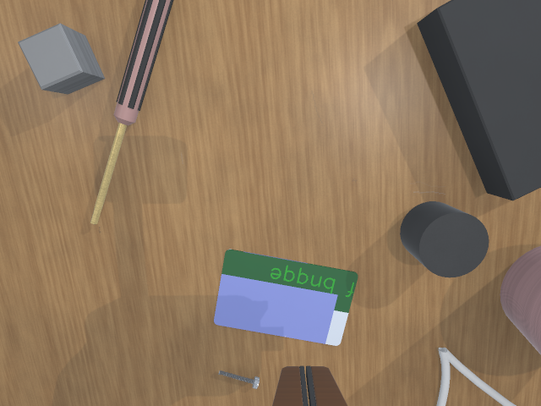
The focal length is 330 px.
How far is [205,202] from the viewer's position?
0.201 m

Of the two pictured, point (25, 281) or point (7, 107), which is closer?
point (7, 107)

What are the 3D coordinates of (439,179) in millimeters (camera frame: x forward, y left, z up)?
(195, -101, 14)

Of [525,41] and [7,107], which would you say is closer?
[525,41]

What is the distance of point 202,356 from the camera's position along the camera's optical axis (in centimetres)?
22.4

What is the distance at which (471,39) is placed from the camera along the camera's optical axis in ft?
0.515

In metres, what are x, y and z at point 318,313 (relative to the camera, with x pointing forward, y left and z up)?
(0.215, -0.031, -0.072)

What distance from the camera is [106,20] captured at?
0.179 meters

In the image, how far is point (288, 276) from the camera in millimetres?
209

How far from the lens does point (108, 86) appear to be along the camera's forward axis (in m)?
0.187

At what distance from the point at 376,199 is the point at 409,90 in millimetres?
64

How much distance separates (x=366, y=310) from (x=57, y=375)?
0.715 ft

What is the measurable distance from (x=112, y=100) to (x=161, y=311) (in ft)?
0.444

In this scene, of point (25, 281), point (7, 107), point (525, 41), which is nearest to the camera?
point (525, 41)

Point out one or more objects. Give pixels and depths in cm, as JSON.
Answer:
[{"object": "card", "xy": [284, 297], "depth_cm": 21.3}, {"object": "screwdriver", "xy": [135, 82], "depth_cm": 17.5}, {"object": "bolt", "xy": [243, 379], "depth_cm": 22.2}, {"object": "cylinder", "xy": [444, 238], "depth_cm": 17.4}, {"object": "block", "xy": [61, 59], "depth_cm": 16.1}]

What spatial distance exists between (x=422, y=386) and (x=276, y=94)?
0.716ft

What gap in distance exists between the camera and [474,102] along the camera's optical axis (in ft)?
0.537

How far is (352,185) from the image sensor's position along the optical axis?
0.197 m
